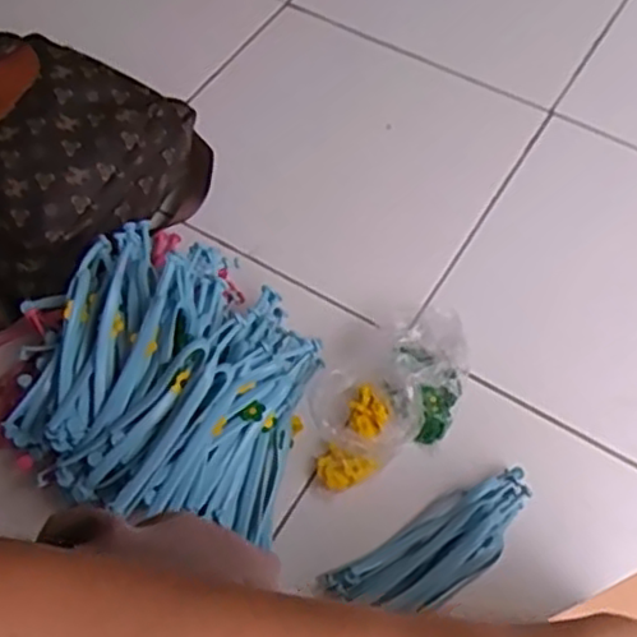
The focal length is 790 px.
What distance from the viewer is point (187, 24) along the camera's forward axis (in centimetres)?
101.6

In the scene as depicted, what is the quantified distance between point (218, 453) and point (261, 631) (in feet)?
1.384

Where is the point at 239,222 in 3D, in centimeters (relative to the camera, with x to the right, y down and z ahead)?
(-8.9, -10.8, 88.5)

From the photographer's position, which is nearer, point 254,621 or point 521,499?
point 254,621

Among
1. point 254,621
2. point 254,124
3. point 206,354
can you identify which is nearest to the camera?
point 254,621

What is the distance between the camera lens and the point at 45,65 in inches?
29.65

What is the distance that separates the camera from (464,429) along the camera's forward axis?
2.507ft

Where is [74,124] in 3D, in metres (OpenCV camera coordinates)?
(-0.232, -0.185, 0.740)

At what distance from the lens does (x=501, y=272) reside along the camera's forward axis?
897 millimetres

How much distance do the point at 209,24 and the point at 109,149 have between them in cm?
35.3

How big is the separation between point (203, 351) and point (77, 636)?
1.313 ft

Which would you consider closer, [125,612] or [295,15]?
[125,612]

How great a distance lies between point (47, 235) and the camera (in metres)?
0.724

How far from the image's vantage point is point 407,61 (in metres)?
1.020

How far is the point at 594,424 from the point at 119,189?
54.3cm

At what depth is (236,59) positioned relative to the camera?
3.343ft

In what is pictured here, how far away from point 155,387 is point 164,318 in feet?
0.192

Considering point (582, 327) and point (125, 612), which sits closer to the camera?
point (125, 612)

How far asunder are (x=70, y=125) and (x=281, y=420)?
1.124 feet

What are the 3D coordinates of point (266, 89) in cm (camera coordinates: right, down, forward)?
(-6.7, -29.1, 100.4)

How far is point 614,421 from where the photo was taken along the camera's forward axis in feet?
2.787

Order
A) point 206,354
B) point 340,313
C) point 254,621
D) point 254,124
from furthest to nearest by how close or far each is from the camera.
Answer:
point 254,124
point 340,313
point 206,354
point 254,621

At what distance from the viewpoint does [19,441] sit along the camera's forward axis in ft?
2.195
